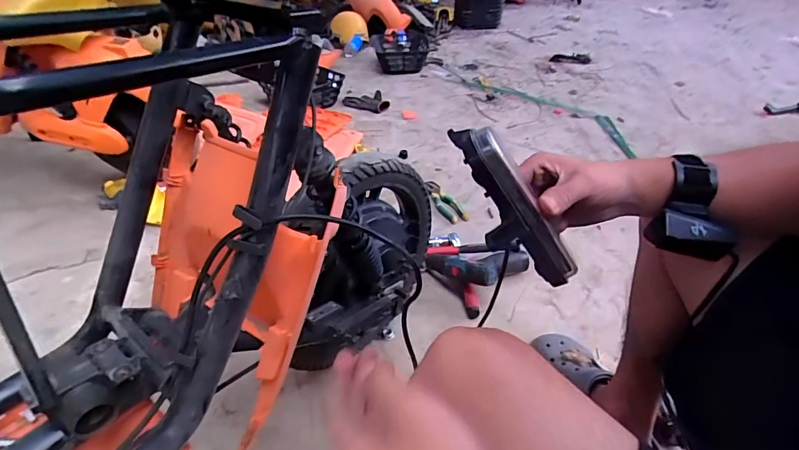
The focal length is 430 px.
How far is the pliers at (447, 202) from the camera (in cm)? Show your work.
Edge pixels: (425, 182), (466, 221)
Real span parallel to the image plane ≈ 16.0 cm
Span in pixels = √((466 − 425)² + (221 − 182)²) = 57 px
Depth = focal length × real span / span in pixels = 430 × 16.0 / 57 = 120.7 cm
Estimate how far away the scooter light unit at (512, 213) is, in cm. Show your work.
Edge pixels: (457, 131), (554, 287)
Real span parallel to the image plane ≈ 14.6 cm
Span in pixels = √((554 − 457)² + (287 − 131)²) = 184 px
Depth = focal length × real span / span in pixels = 430 × 14.6 / 184 = 34.1 cm
